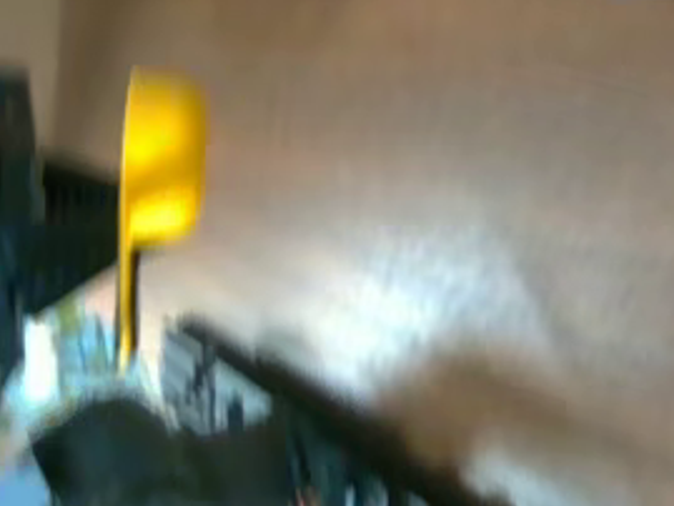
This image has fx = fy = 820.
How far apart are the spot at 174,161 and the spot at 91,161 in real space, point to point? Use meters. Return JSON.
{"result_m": 0.578}

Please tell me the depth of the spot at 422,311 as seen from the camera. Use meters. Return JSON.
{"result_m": 0.449}

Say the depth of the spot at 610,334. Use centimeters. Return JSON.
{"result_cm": 35.4}

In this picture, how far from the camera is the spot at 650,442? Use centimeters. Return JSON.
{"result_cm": 34.2}

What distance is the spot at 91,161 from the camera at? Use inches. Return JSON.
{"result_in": 33.2}

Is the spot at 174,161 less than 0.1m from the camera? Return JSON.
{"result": false}

